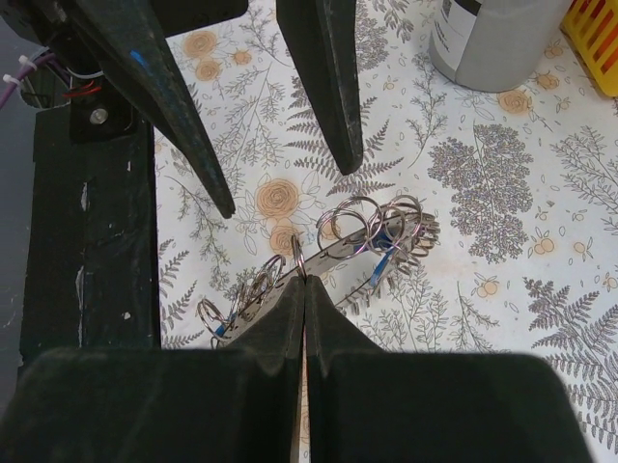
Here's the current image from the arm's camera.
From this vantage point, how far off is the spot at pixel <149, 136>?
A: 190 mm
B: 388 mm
B
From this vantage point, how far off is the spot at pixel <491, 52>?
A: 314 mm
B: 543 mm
A
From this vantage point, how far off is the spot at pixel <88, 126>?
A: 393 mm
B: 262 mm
A
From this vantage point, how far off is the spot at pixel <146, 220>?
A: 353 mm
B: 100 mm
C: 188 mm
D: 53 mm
A
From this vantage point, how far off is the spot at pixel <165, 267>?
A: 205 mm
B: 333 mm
B
